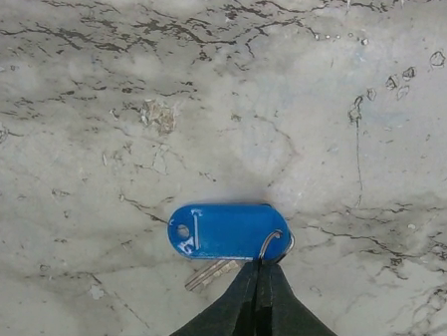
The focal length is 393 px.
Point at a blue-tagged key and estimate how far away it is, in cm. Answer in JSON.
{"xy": [228, 230], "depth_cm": 15.7}
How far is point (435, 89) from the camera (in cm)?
15.1
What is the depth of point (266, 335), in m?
0.083
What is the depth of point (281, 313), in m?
0.094
